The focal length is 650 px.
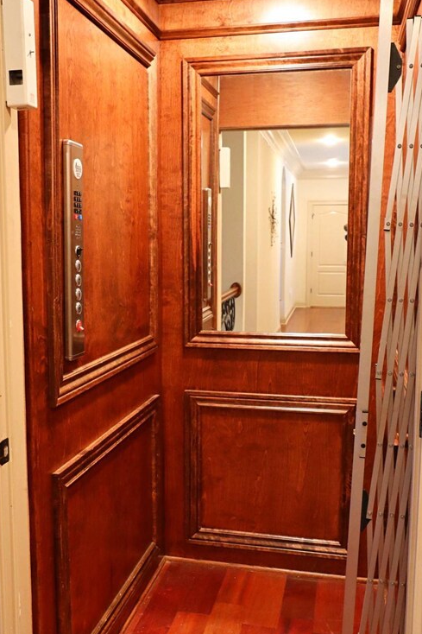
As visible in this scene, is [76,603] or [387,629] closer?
[387,629]

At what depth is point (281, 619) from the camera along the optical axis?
8.34 feet

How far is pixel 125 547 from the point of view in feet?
8.11

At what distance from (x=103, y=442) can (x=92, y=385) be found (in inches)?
9.2

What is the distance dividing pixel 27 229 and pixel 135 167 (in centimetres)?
96

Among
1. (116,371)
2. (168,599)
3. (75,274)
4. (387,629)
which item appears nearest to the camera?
(387,629)

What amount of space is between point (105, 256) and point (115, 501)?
0.89 meters

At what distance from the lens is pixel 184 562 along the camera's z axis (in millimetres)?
2975

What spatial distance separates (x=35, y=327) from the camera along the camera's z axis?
1706mm

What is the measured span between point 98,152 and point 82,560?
1321mm

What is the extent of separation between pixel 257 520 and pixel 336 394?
685 mm

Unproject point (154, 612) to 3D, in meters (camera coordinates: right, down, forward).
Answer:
(-0.23, 1.19, 2.57)

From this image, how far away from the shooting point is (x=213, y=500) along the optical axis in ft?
9.64

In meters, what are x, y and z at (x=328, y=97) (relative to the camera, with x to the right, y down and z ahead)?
(0.48, -0.90, 2.68)

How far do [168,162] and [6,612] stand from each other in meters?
1.91

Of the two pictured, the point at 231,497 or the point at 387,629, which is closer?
the point at 387,629

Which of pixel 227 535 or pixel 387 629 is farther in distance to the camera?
pixel 227 535

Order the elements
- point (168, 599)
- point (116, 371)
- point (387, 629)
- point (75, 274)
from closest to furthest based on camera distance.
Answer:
point (387, 629) < point (75, 274) < point (116, 371) < point (168, 599)

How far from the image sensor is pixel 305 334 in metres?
2.77

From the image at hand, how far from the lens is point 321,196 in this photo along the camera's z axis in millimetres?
2723

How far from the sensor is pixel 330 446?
9.24ft

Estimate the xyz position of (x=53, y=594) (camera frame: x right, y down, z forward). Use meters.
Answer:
(-0.46, 0.81, 1.86)

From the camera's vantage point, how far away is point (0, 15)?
1395 millimetres
